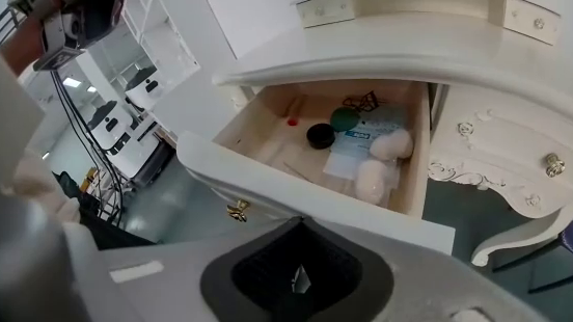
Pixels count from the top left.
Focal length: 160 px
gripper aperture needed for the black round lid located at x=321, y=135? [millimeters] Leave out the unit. 50
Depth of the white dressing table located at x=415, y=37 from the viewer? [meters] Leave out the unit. 0.166
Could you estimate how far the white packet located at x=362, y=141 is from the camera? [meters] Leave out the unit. 0.247
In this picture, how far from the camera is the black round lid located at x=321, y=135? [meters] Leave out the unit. 0.277
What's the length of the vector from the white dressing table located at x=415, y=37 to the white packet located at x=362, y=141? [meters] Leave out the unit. 0.178
